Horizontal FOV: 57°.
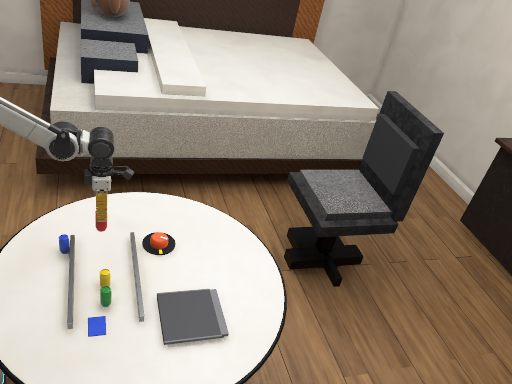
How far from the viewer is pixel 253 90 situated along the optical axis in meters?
3.30

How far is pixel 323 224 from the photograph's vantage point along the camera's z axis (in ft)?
8.22

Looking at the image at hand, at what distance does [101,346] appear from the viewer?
1.46 m

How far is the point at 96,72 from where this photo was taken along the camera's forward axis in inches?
120.56

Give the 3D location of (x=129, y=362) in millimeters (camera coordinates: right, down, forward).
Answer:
(-385, 519, 1438)

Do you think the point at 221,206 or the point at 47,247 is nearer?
the point at 47,247

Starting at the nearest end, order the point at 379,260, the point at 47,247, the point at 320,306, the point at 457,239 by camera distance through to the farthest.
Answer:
the point at 47,247 → the point at 320,306 → the point at 379,260 → the point at 457,239

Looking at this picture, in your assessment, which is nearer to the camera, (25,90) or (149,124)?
(149,124)

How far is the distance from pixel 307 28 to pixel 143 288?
11.951 feet

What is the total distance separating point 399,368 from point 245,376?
4.388 feet

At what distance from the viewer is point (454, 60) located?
4219 mm

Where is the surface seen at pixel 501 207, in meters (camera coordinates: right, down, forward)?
(1.719, 0.109, 3.309)

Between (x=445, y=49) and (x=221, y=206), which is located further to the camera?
(x=445, y=49)

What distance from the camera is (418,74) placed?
468.3 centimetres

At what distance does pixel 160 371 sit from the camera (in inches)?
56.40

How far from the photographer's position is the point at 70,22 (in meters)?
4.00

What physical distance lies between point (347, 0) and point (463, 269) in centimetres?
287.0

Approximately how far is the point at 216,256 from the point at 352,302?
1.26 meters

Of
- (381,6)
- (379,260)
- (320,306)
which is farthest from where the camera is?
(381,6)

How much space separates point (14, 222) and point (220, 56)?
6.327 ft

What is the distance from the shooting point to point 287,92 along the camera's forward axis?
11.104 ft

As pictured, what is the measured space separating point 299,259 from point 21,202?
5.861ft

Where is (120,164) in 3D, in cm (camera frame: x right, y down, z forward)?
(-88.4, -17.9, 308.5)
